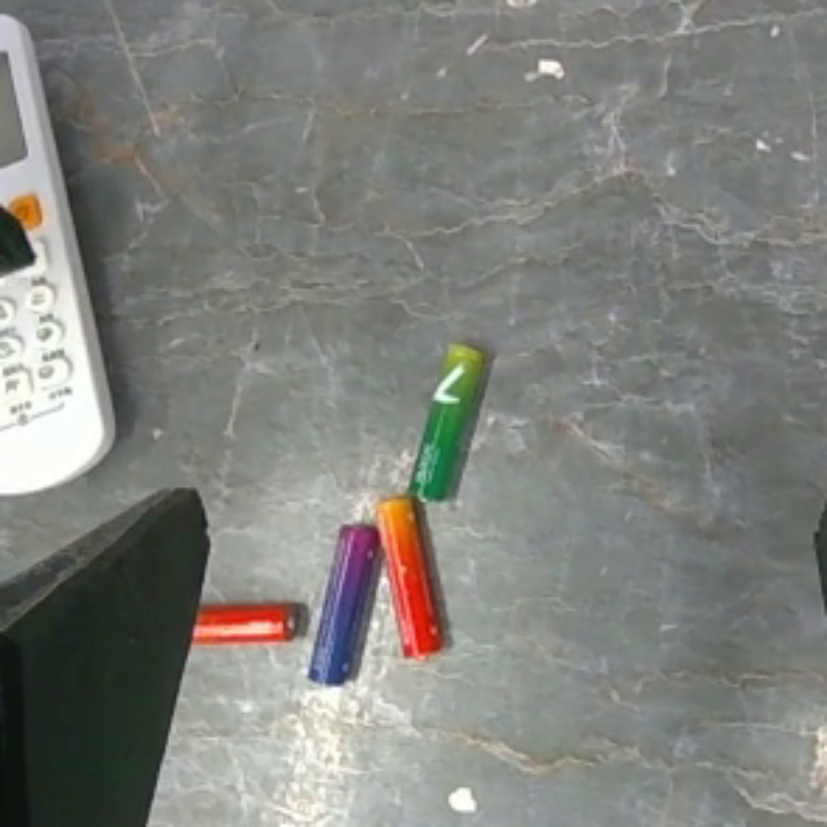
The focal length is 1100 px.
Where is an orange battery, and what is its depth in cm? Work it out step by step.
Pixel: (399, 517)
Edges: (394, 497), (426, 654)
Size in the image = √((426 − 394)² + (654 − 497)²) = 160 px
Physical size ≈ 4.2 cm
Depth = focal length × physical size ÷ size in the image = 1100 × 4.2 ÷ 160 = 28.9 cm
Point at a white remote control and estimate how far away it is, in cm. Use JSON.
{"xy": [18, 335], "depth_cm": 31.1}
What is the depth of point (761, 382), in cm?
29.0
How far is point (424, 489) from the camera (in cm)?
29.8
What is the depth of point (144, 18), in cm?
34.2
